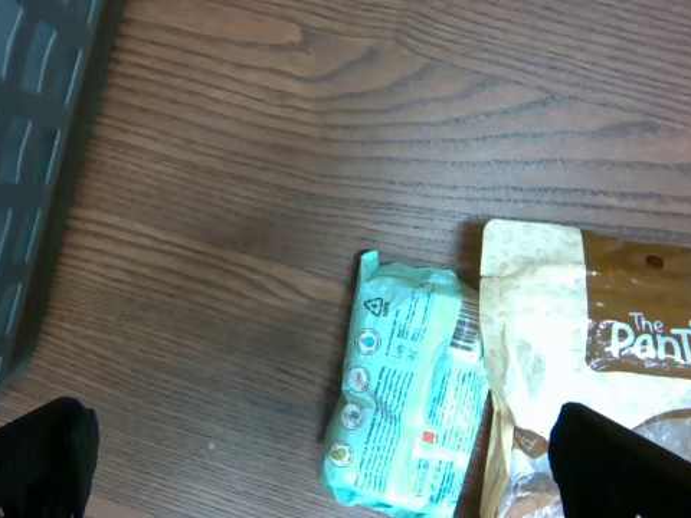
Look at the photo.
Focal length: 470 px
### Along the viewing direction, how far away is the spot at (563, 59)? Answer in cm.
Approx. 24.1 cm.

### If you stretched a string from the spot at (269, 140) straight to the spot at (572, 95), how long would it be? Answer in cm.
Approx. 15.5 cm.

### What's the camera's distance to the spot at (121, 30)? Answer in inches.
Approx. 9.4 in.

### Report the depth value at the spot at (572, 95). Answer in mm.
Approx. 242 mm.

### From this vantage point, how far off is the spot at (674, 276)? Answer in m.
Approx. 0.211 m.

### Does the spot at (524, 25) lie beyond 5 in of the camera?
Yes.

